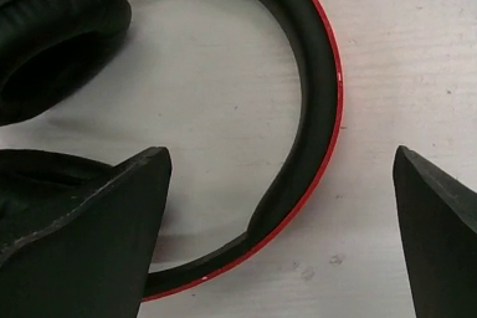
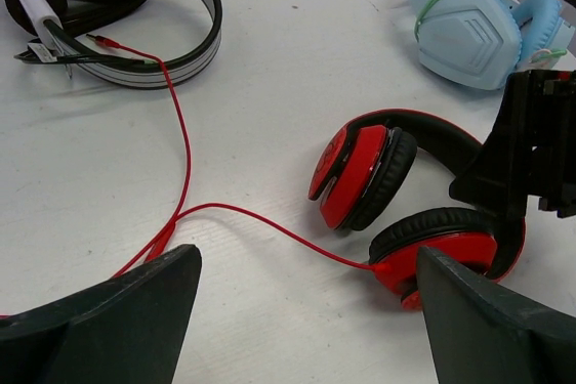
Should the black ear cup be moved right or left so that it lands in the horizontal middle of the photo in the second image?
left
